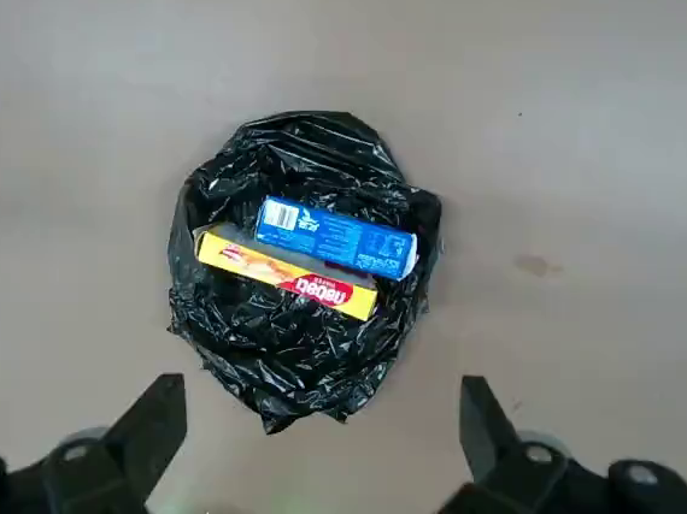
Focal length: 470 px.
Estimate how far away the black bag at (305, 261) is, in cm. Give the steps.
Real size: about 33.1 cm
Edge pixels: (204, 359), (400, 172)
Size in pixels = sqrt((400 - 204)^2 + (359 - 172)^2) = 271 px
Distance from the camera = focal length * real size / size in pixels = 470 * 33.1 / 271 = 57.4 cm
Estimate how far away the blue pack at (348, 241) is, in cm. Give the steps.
Real size: about 18.7 cm
Edge pixels: (258, 217), (415, 260)
Size in pixels = sqrt((415 - 258)^2 + (260 - 217)^2) = 163 px
Distance from the camera = focal length * real size / size in pixels = 470 * 18.7 / 163 = 53.9 cm
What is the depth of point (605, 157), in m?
0.58
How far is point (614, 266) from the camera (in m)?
0.61
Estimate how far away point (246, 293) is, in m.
0.61
